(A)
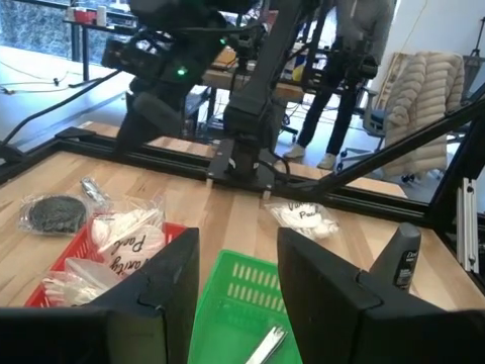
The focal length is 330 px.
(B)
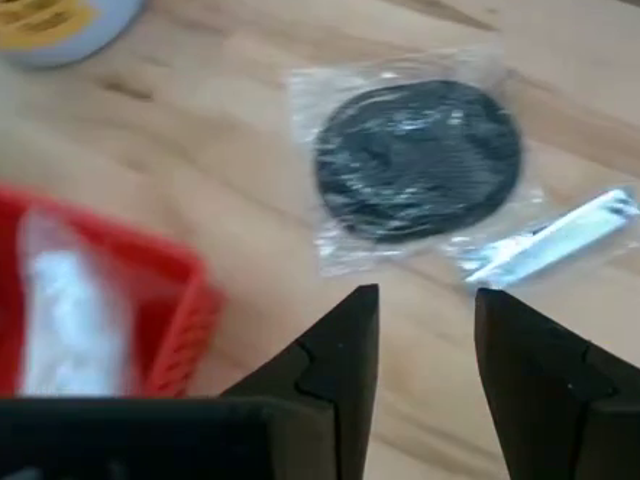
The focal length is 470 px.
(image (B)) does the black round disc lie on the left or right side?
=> Right
